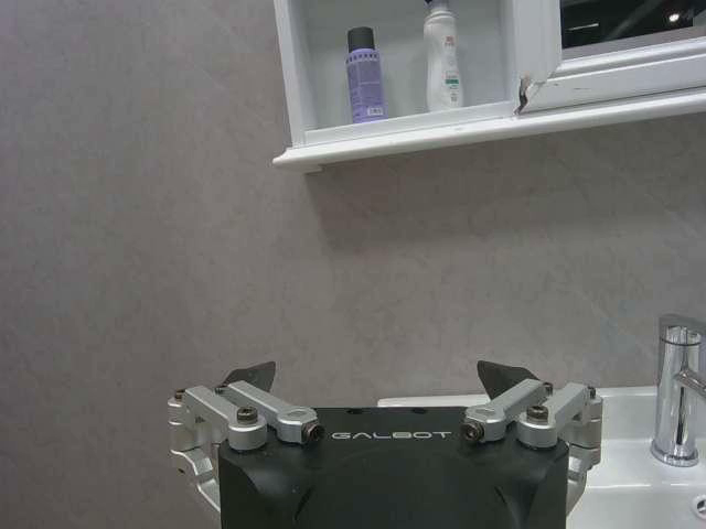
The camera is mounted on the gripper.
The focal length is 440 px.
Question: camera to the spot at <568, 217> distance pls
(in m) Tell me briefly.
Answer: Looking through the camera, the spot at <568, 217> is about 0.587 m away.

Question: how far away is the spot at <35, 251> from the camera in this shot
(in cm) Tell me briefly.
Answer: The spot at <35, 251> sits 73.3 cm from the camera.

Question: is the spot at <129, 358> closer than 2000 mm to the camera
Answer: Yes

